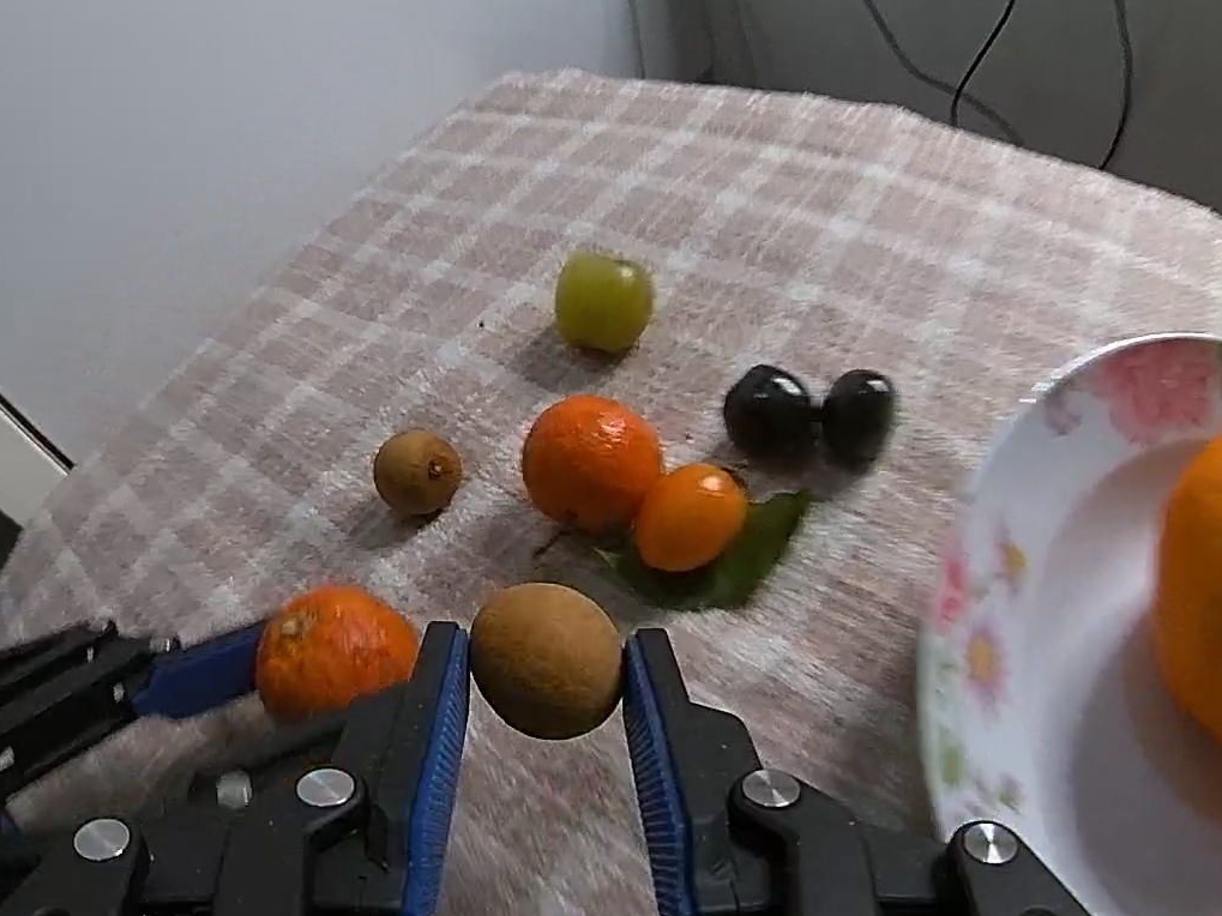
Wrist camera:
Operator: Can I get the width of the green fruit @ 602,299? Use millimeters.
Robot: I'd estimate 32 mm.
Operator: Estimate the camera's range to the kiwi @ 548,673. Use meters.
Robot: I'd estimate 0.11 m.
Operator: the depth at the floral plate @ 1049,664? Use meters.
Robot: Its depth is about 0.13 m.
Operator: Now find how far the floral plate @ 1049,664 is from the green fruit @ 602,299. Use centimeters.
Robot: That's roughly 17 cm.
